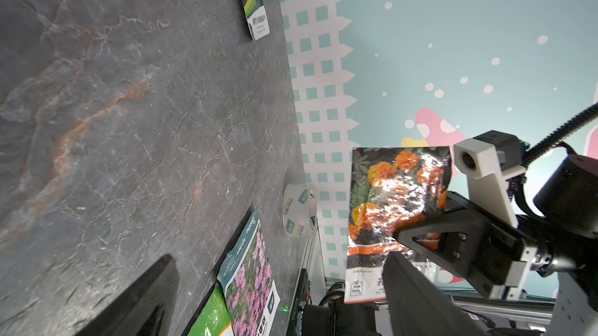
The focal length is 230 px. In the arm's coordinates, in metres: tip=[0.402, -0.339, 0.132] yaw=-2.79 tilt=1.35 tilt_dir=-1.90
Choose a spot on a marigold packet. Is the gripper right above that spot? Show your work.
Marigold packet: at (400, 180)
Where the gripper would land: (85, 261)
Error right in the picture ≈ 0.167 m
Error up in the picture ≈ 0.064 m
Picture right, in the arm's axes = (cos(yaw), sin(yaw)) = (cos(-2.79), sin(-2.79)) = (-0.939, -0.344)
Picture up, in the arm's axes = (-sin(yaw), cos(yaw)) = (0.344, -0.939)
Move = error right * picture right + error up * picture up = 0.167 * (-0.939, -0.344) + 0.064 * (0.344, -0.939) = (-0.135, -0.118) m
Target = tip + move = (0.402, -0.339) + (-0.135, -0.118) = (0.267, -0.457) m
Length of the move = sqrt((-0.135)^2 + (-0.118)^2) = 0.179 m
Lined up (within 0.02 m)? 0.179 >= 0.02, so no
